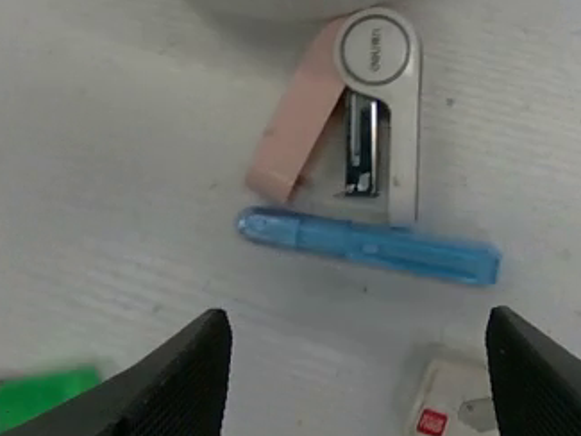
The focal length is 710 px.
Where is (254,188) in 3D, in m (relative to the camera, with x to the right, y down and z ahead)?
(-0.011, -0.009, 0.227)

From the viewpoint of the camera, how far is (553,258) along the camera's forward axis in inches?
8.94

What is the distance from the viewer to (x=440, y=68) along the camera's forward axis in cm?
23.0

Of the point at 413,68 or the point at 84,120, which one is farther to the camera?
the point at 84,120

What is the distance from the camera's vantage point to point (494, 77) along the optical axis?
22.7cm

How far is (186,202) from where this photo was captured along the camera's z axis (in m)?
0.247

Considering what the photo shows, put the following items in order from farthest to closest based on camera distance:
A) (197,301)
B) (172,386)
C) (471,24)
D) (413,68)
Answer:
1. (197,301)
2. (471,24)
3. (413,68)
4. (172,386)

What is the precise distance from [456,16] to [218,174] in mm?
96

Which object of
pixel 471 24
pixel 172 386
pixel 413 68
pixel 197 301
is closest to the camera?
pixel 172 386

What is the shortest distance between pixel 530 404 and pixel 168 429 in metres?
0.054

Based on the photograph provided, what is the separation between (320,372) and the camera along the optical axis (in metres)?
0.242

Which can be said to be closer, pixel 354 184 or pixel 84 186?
pixel 354 184

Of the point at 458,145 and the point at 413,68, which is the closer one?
the point at 413,68

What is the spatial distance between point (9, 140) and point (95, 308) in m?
0.066

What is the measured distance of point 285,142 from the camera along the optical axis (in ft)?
0.716

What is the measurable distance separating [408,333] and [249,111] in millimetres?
93

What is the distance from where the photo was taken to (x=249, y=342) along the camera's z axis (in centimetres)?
24.6

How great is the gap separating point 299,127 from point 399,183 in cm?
3.5

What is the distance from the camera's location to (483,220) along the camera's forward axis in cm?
23.0

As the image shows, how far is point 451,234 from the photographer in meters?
0.232

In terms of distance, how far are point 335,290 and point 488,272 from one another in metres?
0.055

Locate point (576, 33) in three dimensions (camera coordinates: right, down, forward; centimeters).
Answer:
(9.4, -6.1, 22.2)

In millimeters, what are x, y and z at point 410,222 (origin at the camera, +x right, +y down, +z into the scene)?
(38, 1, 217)
